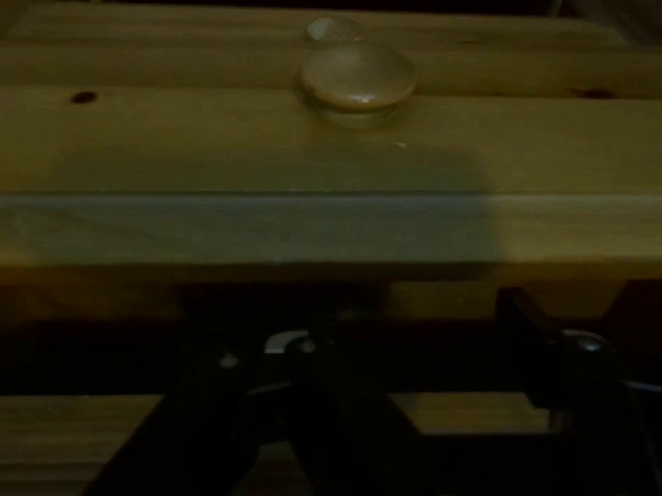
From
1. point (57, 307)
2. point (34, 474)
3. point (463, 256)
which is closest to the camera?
point (463, 256)

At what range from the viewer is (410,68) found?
196mm

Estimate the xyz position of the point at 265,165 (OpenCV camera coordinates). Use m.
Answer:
(-0.024, -0.030, 0.183)

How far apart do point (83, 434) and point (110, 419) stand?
0.01m

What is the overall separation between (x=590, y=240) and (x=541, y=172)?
1.25 inches

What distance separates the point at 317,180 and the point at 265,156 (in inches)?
0.89

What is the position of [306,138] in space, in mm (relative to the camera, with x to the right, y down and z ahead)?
(-9, -42, 193)

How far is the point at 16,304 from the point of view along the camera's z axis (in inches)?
14.23

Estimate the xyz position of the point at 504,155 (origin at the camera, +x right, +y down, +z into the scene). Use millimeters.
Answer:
(66, -35, 192)

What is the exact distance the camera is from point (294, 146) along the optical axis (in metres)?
0.19

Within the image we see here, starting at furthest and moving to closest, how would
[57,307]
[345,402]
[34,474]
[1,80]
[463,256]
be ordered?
1. [57,307]
2. [1,80]
3. [34,474]
4. [463,256]
5. [345,402]

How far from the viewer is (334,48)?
19.9 centimetres

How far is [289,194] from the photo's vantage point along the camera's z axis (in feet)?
0.58

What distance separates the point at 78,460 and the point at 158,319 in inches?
7.76

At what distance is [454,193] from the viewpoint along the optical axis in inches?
7.06

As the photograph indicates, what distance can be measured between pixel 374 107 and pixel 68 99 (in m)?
0.12

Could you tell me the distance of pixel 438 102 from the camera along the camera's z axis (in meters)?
0.21

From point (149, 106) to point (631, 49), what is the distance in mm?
230

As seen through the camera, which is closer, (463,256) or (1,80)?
(463,256)

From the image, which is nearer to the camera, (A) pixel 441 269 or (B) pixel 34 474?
(A) pixel 441 269

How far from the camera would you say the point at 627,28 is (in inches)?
19.46

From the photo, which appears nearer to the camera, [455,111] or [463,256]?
[463,256]

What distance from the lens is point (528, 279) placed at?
0.17 m
